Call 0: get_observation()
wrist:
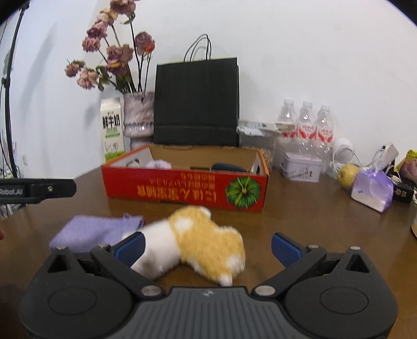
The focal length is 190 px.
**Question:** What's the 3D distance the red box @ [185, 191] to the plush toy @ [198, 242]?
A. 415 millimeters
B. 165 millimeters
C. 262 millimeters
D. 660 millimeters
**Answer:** B

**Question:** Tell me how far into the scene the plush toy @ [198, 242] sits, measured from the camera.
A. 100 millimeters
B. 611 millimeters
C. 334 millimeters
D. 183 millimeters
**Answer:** D

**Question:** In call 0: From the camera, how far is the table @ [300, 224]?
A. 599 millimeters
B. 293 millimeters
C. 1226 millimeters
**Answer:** B

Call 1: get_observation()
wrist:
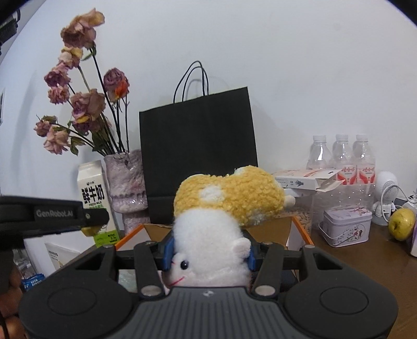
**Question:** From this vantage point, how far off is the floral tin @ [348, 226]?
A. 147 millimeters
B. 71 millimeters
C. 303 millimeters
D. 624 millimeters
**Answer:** C

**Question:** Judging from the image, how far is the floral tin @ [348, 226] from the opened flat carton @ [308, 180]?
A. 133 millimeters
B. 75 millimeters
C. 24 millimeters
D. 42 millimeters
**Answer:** A

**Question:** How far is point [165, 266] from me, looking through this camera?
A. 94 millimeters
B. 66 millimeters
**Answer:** A

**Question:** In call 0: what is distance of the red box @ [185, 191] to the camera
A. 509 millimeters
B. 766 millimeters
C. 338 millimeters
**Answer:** C

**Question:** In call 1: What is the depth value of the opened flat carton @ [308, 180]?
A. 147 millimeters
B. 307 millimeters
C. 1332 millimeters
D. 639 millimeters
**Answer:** B

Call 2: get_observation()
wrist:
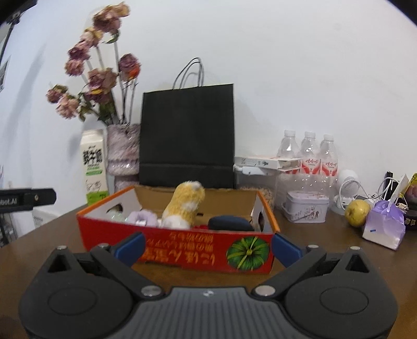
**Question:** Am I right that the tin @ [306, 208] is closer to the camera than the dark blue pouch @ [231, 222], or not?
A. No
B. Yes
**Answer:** A

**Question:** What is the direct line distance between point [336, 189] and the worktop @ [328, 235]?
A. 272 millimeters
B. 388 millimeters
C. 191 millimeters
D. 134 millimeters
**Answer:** C

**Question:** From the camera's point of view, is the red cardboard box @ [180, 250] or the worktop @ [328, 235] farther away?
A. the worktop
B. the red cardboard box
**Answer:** A

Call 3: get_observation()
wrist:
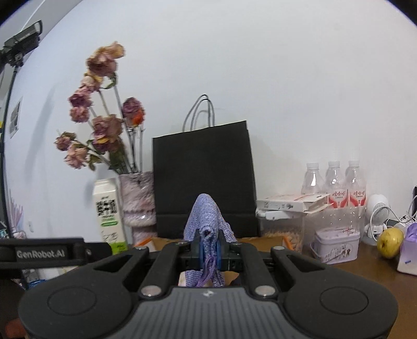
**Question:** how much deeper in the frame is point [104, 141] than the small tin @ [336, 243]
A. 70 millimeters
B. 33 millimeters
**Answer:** A

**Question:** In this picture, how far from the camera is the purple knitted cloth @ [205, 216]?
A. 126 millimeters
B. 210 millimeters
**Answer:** A

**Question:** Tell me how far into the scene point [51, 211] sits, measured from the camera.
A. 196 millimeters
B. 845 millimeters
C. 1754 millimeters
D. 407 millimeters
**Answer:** B

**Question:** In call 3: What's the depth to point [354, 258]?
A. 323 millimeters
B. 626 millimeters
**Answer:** A

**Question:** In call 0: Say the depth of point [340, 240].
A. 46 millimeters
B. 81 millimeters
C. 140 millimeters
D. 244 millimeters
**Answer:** D

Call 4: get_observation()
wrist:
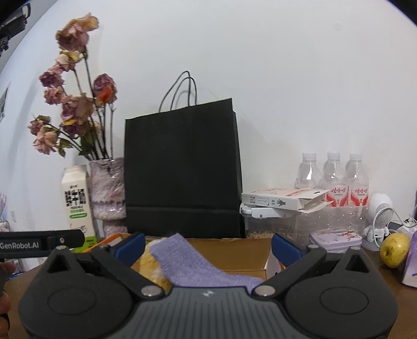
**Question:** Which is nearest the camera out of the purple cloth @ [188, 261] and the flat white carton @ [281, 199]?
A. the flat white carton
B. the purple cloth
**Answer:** B

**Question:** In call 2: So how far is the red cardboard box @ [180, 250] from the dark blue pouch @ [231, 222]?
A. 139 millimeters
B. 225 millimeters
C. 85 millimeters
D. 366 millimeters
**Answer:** C

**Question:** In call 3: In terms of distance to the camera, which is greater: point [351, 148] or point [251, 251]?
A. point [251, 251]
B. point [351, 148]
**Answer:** B

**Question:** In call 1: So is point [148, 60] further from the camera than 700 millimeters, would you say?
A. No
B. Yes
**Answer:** A

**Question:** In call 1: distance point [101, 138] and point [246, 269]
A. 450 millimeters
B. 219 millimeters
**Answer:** A

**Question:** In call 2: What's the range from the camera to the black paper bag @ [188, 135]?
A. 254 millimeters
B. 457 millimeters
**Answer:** B

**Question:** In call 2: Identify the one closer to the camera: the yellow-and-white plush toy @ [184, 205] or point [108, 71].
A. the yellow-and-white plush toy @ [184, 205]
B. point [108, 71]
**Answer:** A

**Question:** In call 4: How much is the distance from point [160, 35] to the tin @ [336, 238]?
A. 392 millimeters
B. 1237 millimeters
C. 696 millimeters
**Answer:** C

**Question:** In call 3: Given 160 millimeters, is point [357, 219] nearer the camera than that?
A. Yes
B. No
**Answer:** B

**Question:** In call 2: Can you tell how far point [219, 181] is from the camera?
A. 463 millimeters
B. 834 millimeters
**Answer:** A

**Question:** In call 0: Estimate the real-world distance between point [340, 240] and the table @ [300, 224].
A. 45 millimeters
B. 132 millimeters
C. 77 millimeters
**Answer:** C

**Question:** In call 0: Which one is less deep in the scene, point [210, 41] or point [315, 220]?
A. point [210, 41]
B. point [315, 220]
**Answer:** B

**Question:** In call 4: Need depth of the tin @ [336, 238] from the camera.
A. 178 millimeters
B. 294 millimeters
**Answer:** B

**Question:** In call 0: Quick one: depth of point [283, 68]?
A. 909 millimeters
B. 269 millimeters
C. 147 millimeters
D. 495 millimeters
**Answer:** D

